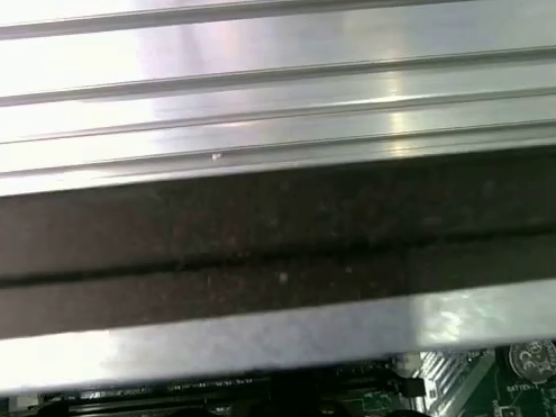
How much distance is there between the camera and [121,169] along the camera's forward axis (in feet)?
0.735

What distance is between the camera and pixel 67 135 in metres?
0.224

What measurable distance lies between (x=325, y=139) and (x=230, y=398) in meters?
0.131

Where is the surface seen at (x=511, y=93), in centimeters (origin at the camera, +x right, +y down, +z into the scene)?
(12.3, -6.1, 23.8)

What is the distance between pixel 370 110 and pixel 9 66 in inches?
7.52

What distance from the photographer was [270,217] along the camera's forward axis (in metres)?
0.041

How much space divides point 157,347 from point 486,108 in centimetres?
24.0

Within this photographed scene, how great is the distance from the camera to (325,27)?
23.6 centimetres

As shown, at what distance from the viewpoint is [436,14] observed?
0.239 meters

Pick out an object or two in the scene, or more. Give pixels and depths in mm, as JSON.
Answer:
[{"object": "slatted table", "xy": [262, 54], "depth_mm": 233}]

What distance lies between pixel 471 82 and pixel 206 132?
0.142m

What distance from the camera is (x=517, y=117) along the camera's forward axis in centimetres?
23.7

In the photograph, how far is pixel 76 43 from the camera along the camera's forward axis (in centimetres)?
22.9

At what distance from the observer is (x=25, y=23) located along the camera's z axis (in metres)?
0.229

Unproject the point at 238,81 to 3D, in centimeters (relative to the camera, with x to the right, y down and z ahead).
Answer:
(-2.1, -6.6, 23.2)

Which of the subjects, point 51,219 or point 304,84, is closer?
point 51,219

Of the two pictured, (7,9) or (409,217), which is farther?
(7,9)

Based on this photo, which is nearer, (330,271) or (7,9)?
(330,271)
